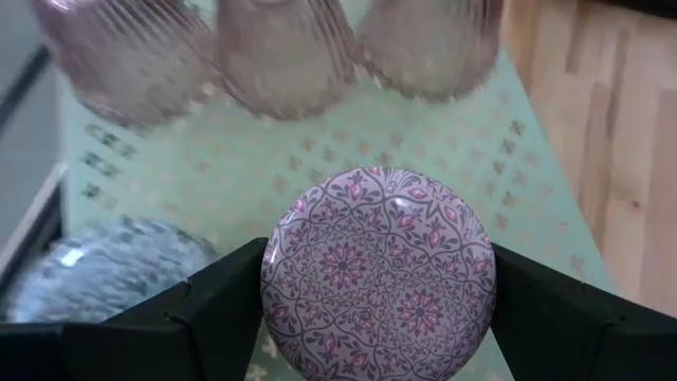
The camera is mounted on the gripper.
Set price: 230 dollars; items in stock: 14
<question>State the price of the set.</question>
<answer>230 dollars</answer>
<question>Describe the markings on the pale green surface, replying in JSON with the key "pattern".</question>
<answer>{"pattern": "rows of small cross shapes"}</answer>
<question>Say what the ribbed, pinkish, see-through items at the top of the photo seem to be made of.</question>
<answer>Tinted glass</answer>
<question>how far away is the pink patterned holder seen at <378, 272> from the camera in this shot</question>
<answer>0.084 metres</answer>
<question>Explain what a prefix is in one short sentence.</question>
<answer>A prefix is a group of letters added to the start of a word to change its meaning.</answer>
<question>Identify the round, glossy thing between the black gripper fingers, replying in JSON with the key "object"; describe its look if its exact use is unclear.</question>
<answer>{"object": "round container or lid with an ornate pink and purple floral design"}</answer>
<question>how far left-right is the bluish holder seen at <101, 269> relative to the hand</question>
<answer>Left: 0.080 metres</answer>
